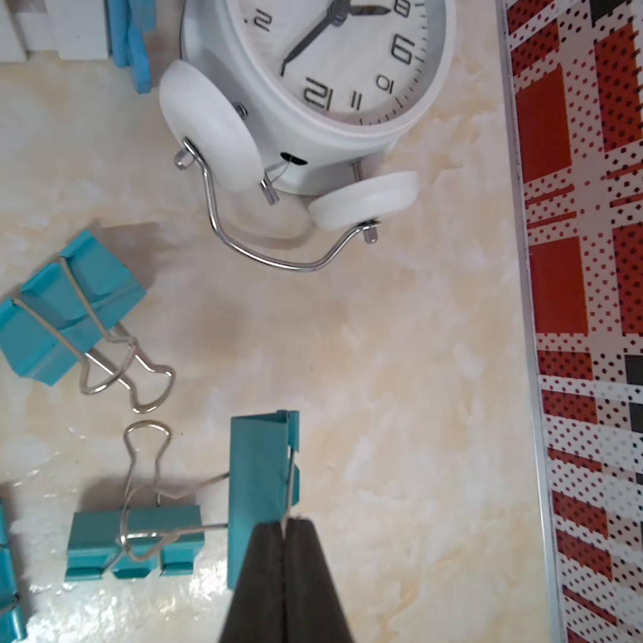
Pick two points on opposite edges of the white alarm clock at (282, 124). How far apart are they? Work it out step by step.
Physical size ≈ 9.8 cm
Endpoints: (168, 124), (415, 124)
Size in pixels = 415 − 168 = 247 px
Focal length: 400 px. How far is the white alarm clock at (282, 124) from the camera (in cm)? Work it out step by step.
Depth = focal length × physical size / size in pixels = 400 × 9.8 / 247 = 15.9 cm
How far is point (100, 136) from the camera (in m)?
0.172
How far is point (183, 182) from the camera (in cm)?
18.3
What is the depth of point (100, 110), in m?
0.172
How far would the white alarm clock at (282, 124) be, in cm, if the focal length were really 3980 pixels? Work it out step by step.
Depth = focal length × physical size / size in pixels = 3980 × 9.8 / 247 = 157.9 cm
